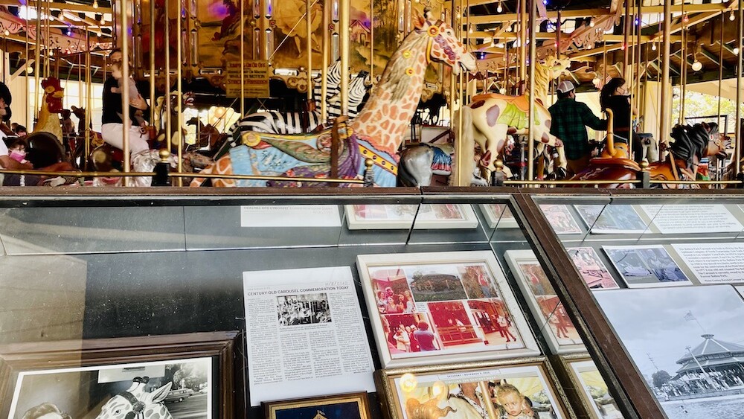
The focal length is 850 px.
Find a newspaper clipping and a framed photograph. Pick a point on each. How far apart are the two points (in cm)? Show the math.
Newspaper clipping: pixel (304, 333), depth ~ 177.2 cm
Framed photograph: pixel (443, 309), depth ~ 186.0 cm
Gap in the image plane ~ 29.8 cm
Depth gap = 186.0 - 177.2 = 8.8 cm
Distance = sqrt(gap in the image plane**2 + depth gap**2) = sqrt(29.8**2 + 8.8**2) = 31.1 cm
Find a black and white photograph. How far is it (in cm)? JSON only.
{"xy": [646, 266], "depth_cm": 194.8}
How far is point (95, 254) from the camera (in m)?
1.82
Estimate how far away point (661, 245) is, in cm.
199.9
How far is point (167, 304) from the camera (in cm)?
178.6
